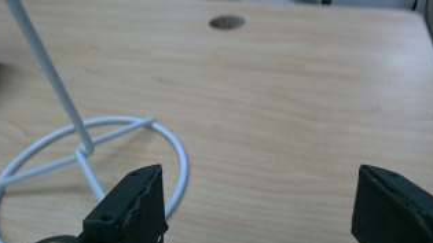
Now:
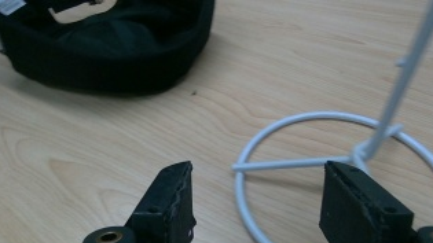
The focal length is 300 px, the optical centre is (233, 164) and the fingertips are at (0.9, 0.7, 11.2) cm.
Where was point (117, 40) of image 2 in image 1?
out of view
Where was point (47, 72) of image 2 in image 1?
out of view
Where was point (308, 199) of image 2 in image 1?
[61, 200]
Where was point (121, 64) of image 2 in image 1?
out of view
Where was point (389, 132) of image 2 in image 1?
[137, 124]
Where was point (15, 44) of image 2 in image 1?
out of view
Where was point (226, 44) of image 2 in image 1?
[19, 73]
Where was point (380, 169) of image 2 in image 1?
[132, 159]
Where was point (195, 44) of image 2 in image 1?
out of view
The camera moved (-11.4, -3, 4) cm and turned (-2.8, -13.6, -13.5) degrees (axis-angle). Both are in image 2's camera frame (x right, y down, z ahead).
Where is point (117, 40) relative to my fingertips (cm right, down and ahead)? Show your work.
Match in image 1: out of view, so can't triangulate
Depth ~ 26.7 cm
Right of the camera = (x - centre x) * depth / focal length = (117 - 233) * 26.7 / 300 = -10.3 cm
Down from the camera = (y - centre y) * depth / focal length = (40 - 164) * 26.7 / 300 = -11.0 cm
Offset = (right, down, depth) - fingertips = (-10.3, -11.0, 26.7) - (0.9, 0.7, 11.2) = (-11.2, -11.7, 15.5) cm
Is that point where the fingertips would close? no
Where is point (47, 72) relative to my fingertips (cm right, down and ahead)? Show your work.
Match in image 1: out of view, so can't triangulate
Depth ~ 25.8 cm
Right of the camera ~ -16.2 cm
Down from the camera ~ -8.0 cm
Offset = (right, down, depth) - fingertips = (-16.2, -8.0, 25.8) - (0.9, 0.7, 11.2) = (-17.1, -8.7, 14.6) cm
Is that point where the fingertips would close? no
